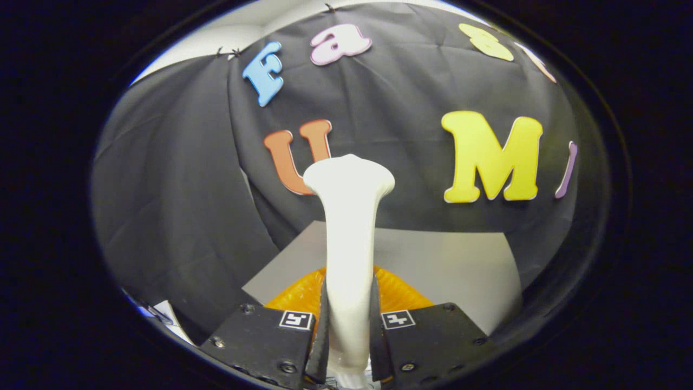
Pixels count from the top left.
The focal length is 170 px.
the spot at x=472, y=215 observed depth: 0.47 m
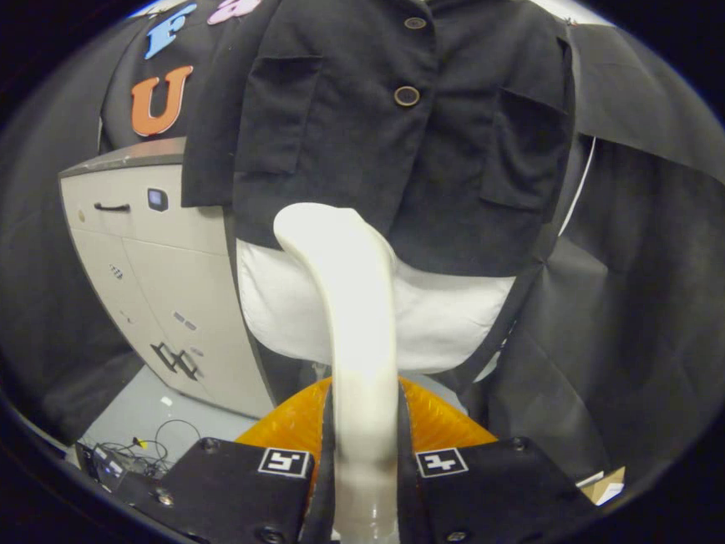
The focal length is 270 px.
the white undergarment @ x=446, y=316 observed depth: 0.31 m
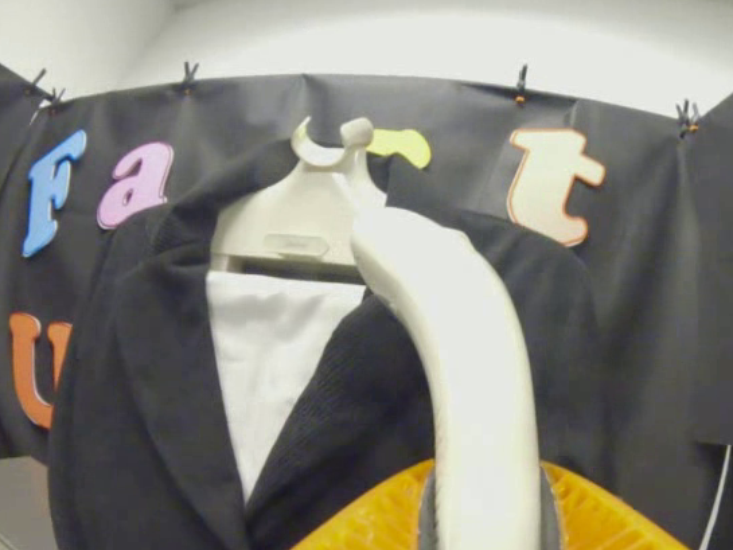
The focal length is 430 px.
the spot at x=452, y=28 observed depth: 0.97 m
